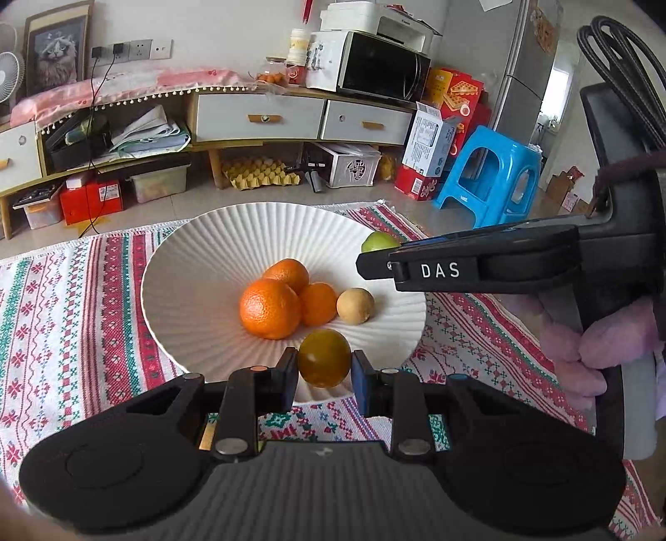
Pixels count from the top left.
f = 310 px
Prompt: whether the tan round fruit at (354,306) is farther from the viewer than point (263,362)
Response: yep

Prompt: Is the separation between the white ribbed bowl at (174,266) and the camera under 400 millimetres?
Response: yep

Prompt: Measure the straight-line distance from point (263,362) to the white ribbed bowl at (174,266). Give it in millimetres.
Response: approx. 106 millimetres

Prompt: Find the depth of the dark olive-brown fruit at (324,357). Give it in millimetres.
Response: approx. 145 millimetres

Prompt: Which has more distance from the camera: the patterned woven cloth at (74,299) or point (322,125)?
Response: point (322,125)

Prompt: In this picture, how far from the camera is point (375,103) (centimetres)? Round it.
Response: approx. 112 centimetres

